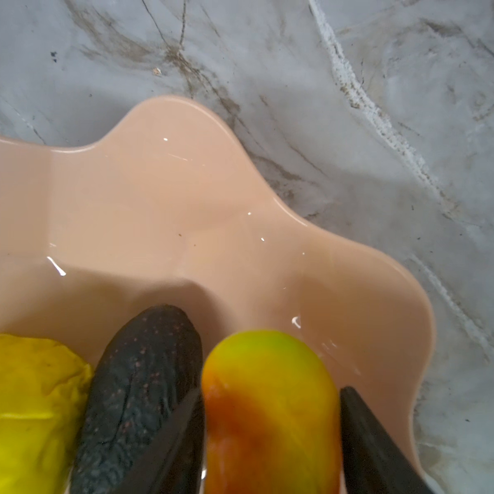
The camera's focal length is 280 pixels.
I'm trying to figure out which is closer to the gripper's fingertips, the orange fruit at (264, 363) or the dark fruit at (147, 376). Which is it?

The orange fruit

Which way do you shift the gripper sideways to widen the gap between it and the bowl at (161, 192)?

Right

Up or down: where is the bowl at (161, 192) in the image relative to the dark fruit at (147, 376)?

Up

